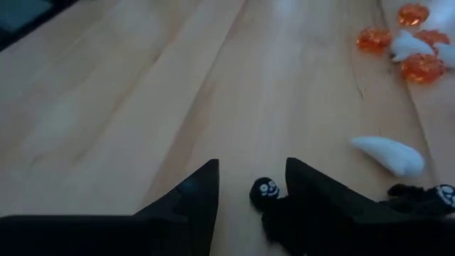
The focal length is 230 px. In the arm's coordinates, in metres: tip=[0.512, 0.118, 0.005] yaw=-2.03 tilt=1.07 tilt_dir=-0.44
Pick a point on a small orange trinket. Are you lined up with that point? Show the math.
Small orange trinket: pixel (422, 67)
Where the gripper would land, going straight down: (251, 179)
Offset right in the image ~ 0.120 m
Offset up in the image ~ 0.076 m
Image right, in the arm's axes = (cos(yaw), sin(yaw)) = (cos(-2.03), sin(-2.03)) = (-0.443, -0.896)
Image up, in the arm's axes = (-sin(yaw), cos(yaw)) = (0.896, -0.443)
Move = offset right * image right + offset up * image up = 0.120 * (-0.443, -0.896) + 0.076 * (0.896, -0.443) = (0.015, -0.141) m
Goal = tip + move = (0.512, 0.118) + (0.015, -0.141) = (0.527, -0.023) m
Length of the move = sqrt(0.015**2 + (-0.141)**2) = 0.142 m
Lined up (within 0.02 m)? 0.142 >= 0.02, so no
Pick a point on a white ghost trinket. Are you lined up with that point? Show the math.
White ghost trinket: pixel (400, 158)
Where the gripper would land, going straight down: (251, 179)
Offset right in the image ~ 0.072 m
Offset up in the image ~ 0.005 m
Image right, in the arm's axes = (cos(yaw), sin(yaw)) = (cos(-2.03), sin(-2.03)) = (-0.443, -0.896)
Image up, in the arm's axes = (-sin(yaw), cos(yaw)) = (0.896, -0.443)
Move = offset right * image right + offset up * image up = 0.072 * (-0.443, -0.896) + 0.005 * (0.896, -0.443) = (-0.027, -0.067) m
Goal = tip + move = (0.512, 0.118) + (-0.027, -0.067) = (0.485, 0.051) m
Length of the move = sqrt((-0.027)**2 + (-0.067)**2) = 0.072 m
Lined up (within 0.02 m)? 0.072 >= 0.02, so no
